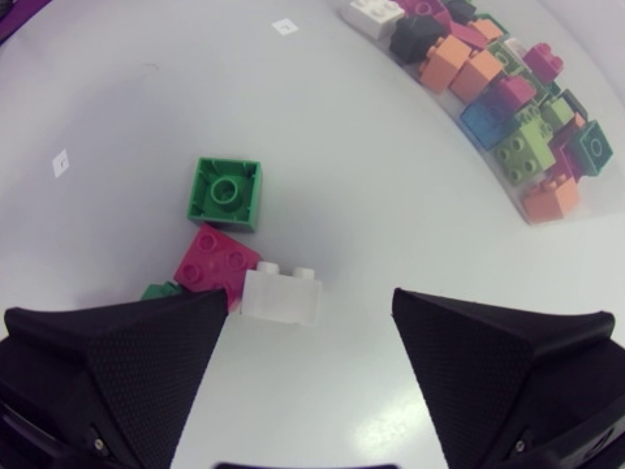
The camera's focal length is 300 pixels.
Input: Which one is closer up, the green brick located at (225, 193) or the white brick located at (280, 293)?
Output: the white brick
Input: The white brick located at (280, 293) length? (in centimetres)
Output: 3.1 cm
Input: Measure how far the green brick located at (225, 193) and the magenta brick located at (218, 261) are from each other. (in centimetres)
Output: 3.6 cm
